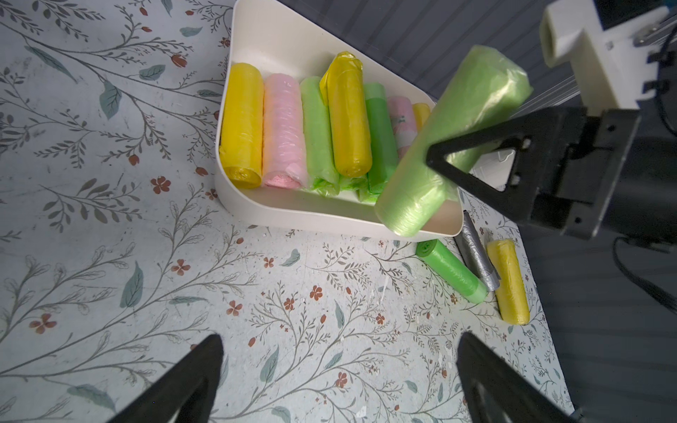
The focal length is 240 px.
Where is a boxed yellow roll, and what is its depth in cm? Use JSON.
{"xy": [243, 104], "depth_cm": 25.5}
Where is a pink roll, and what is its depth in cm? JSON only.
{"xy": [285, 171], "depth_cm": 25.6}
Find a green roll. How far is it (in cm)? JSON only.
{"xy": [433, 253], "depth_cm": 37.9}
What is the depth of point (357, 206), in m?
0.360
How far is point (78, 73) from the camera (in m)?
0.223
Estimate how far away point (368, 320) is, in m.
0.317
